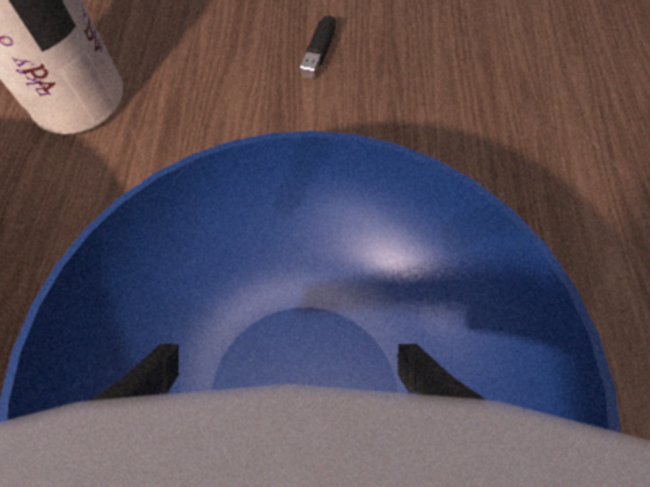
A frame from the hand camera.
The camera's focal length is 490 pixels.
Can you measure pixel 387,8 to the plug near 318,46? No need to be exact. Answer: 6 centimetres.
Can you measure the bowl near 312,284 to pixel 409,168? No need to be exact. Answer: 6 centimetres.
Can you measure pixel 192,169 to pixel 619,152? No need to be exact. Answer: 20 centimetres.
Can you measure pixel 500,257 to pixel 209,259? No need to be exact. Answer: 12 centimetres.
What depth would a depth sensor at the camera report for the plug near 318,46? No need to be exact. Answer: 27 centimetres.
